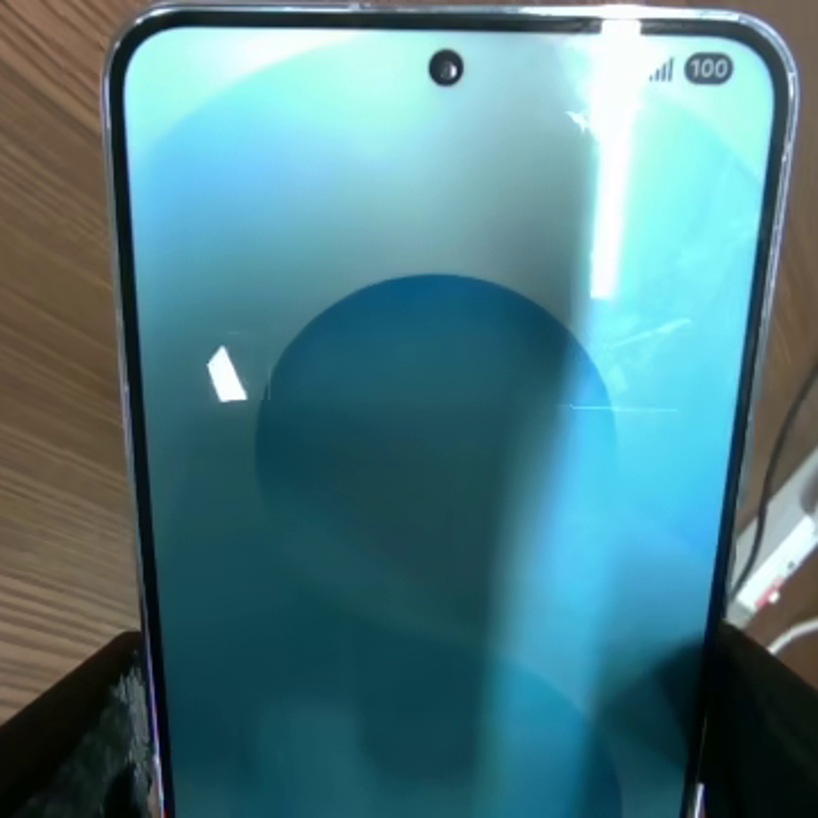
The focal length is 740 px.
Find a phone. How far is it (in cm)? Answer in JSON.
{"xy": [451, 196], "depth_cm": 7.5}
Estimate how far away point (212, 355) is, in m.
0.08
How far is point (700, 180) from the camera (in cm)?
7.4
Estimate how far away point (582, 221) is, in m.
0.07
